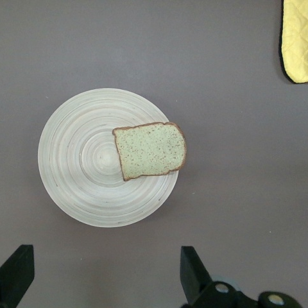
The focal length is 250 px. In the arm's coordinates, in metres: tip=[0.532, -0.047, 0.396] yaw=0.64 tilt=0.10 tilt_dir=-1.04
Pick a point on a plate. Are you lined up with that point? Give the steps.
Plate: pixel (83, 160)
Spot straight below the gripper: (120, 153)
Error right in the picture: about -0.083 m
Error up in the picture: about -0.019 m
Picture right, in the arm's axes = (cos(yaw), sin(yaw)) = (cos(0.64), sin(0.64)) = (0.802, 0.597)
Picture up, in the arm's axes = (-sin(yaw), cos(yaw)) = (-0.597, 0.802)
Move = error right * picture right + error up * picture up = -0.083 * (0.802, 0.597) + (-0.019) * (-0.597, 0.802) = (-0.055, -0.065) m
Goal = tip + move = (0.532, -0.047) + (-0.055, -0.065) = (0.477, -0.112) m
Length of the move = sqrt((-0.055)^2 + (-0.065)^2) = 0.085 m
Lined up (within 0.02 m)? 0.085 >= 0.02, so no
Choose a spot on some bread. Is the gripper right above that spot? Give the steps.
Bread: pixel (150, 149)
Spot straight below the gripper: (120, 153)
Error right in the picture: about 0.061 m
Error up in the picture: about 0.008 m
Picture right, in the arm's axes = (cos(yaw), sin(yaw)) = (cos(0.64), sin(0.64)) = (0.802, 0.597)
Picture up, in the arm's axes = (-sin(yaw), cos(yaw)) = (-0.597, 0.802)
Move = error right * picture right + error up * picture up = 0.061 * (0.802, 0.597) + 0.008 * (-0.597, 0.802) = (0.044, 0.043) m
Goal = tip + move = (0.532, -0.047) + (0.044, 0.043) = (0.576, -0.004) m
Length of the move = sqrt(0.044^2 + 0.043^2) = 0.062 m
Lined up (within 0.02 m)? 0.062 >= 0.02, so no
